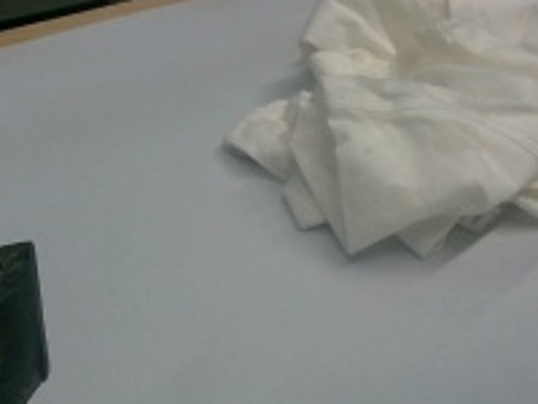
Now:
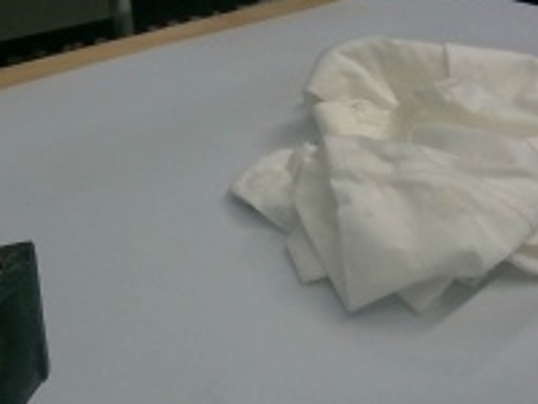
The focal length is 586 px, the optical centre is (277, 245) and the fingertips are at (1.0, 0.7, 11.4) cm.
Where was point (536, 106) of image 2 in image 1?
out of view
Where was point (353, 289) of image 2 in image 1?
[353, 231]
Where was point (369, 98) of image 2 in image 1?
[368, 48]
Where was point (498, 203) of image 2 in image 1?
[504, 138]
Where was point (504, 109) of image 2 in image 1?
[508, 50]
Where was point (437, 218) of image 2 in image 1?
[440, 153]
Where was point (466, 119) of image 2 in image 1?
[469, 62]
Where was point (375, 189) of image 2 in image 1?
[374, 127]
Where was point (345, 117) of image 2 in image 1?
[343, 65]
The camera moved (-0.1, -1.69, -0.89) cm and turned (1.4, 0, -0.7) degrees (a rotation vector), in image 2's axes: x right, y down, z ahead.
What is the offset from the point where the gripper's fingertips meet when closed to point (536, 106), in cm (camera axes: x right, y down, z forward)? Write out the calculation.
Match in image 1: out of view, so can't triangulate
Depth by eye: about 29.8 cm
Right of the camera = (x - centre x) * depth / focal length = (536 - 277) * 29.8 / 586 = 13.2 cm
Down from the camera = (y - centre y) * depth / focal length = (106 - 245) * 29.8 / 586 = -7.1 cm
Offset = (right, down, depth) - fingertips = (13.2, -7.1, 29.8) - (1.0, 0.7, 11.4) = (12.2, -7.8, 18.4) cm
Between the fingers? no
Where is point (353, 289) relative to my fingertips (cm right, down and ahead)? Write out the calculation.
Match in image 1: (353, 231)
Lens distortion: small
Corrected for the turn = (353, 231) rotated by (-1.4, 0, 0.7) degrees = (353, 246)
Disparity in y = 246 - 289 = -43 px
Pixels from centre = 246 - 245 = 1 px
Depth = (focal length * move down - pixels from centre * move ahead) / disparity = (586 * (-1.69) - 1 * (-0.89)) / (-43) = (-990.34 - (-0.89)) / (-43) = -989.45 / (-43) = 23.0 cm
Right of the camera = (x - centre x) * depth / focal length = (353 - 277) * 23.0 / 586 = 3.0 cm
Down from the camera = (y - centre y) * depth / focal length = (289 - 245) * 23.0 / 586 = 1.7 cm
Offset = (right, down, depth) - fingertips = (3.0, 1.7, 23.0) - (1.0, 0.7, 11.4) = (2.0, 1.0, 11.6) cm
Between the fingers? no
